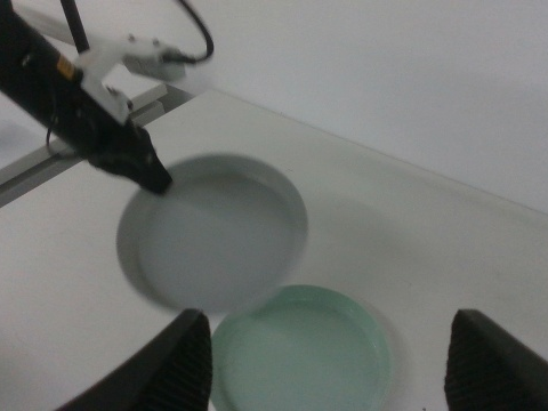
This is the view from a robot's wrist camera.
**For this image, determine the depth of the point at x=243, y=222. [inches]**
~20.4in.

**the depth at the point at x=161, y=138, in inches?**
~34.2in.

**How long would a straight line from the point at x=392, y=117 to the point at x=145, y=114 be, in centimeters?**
~53.0cm.

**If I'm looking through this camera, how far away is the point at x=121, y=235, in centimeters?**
~49.5cm.

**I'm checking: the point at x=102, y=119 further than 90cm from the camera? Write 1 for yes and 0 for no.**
0

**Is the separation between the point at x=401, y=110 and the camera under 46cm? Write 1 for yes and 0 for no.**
0

